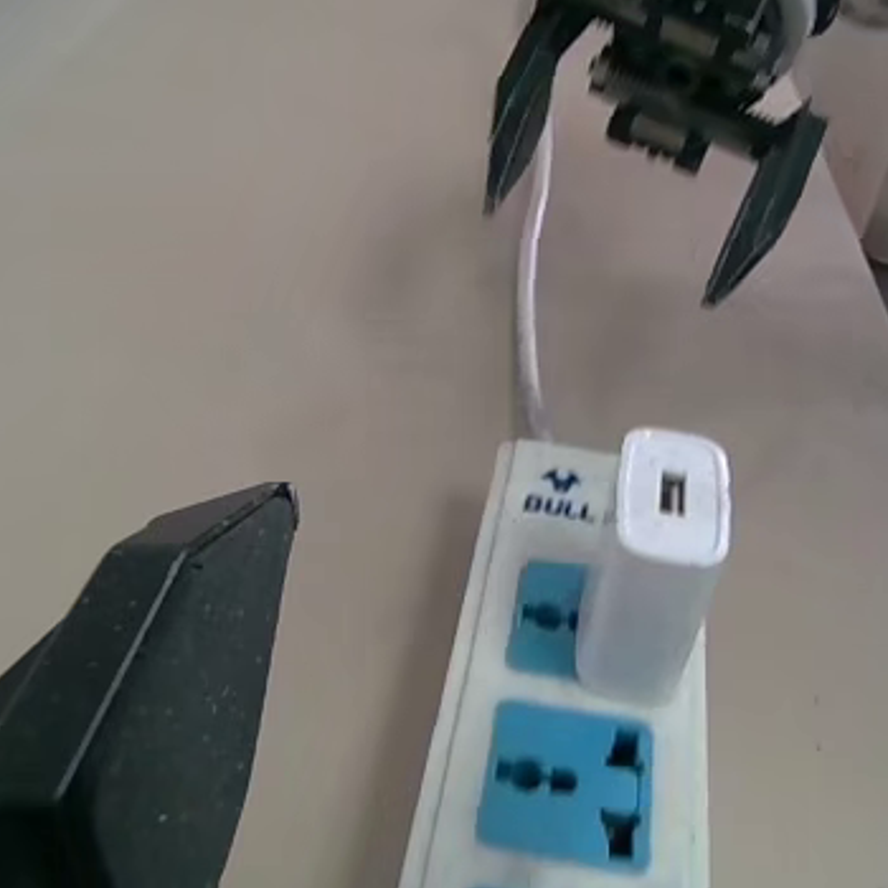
- What's the white charger's width?
- 2.2 cm
